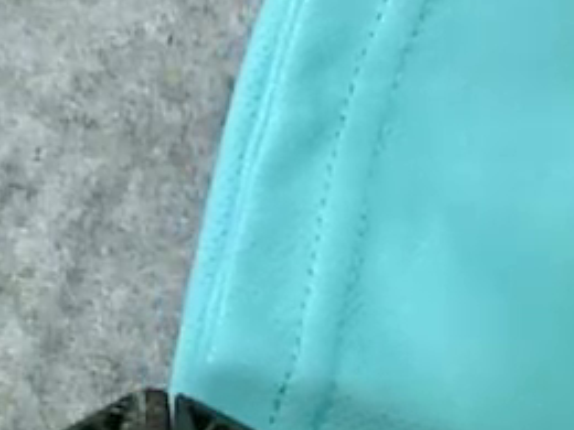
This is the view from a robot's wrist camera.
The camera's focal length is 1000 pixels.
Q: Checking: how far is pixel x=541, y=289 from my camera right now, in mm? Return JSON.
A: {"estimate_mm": 142}
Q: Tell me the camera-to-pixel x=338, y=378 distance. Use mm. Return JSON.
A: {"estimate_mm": 137}
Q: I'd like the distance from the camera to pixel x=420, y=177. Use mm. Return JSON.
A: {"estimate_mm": 141}
